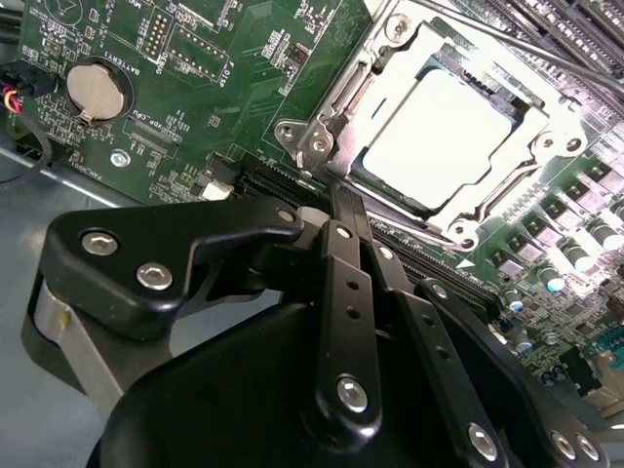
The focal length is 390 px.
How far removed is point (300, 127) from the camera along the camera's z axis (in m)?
0.146

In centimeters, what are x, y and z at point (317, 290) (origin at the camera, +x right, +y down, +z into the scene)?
(0.2, 1.3, 9.0)

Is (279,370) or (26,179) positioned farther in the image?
(26,179)

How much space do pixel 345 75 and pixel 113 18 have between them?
81mm

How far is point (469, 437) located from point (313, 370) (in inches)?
1.10

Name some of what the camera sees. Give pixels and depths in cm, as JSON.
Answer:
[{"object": "round coin battery", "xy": [97, 93], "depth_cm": 13.7}, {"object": "cpu", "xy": [441, 137], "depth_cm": 13.8}]

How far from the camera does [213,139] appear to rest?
15.2 cm

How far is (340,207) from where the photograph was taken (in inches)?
5.41

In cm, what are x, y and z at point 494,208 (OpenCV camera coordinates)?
(7.4, -1.0, 15.5)

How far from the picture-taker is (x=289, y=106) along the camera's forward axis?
143mm

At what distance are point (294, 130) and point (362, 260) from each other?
5.8cm

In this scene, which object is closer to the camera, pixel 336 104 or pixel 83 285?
pixel 83 285

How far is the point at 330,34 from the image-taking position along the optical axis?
0.129 m

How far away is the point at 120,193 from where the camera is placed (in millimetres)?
167

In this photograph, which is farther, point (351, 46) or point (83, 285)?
point (351, 46)

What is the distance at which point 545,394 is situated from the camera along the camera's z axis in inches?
3.51

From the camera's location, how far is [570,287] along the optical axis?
18.6 centimetres

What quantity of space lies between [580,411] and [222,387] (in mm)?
225
